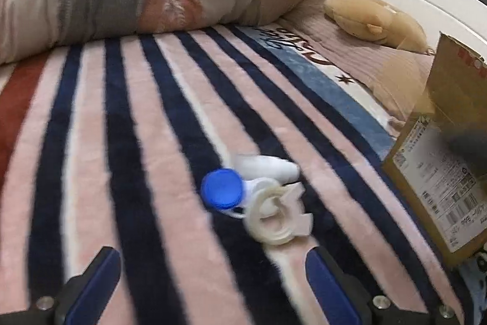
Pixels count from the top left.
Suppose the camera faces due south. Is the tan plush toy on the east or west side of the blue round lid?
A: east
B: west
B
Would the tan plush toy have a smaller row number than the blue round lid in an image array where row 0 is the top?
A: yes
B: no
A
If the tan plush toy were nudged slightly to the right from the camera's view, would the tan plush toy and the blue round lid end up closer together or further apart?
A: closer together
B: further apart
B
If a loop walks image rows from top to bottom, which of the blue round lid or the tan plush toy does it hit last?
A: the tan plush toy
B: the blue round lid
B
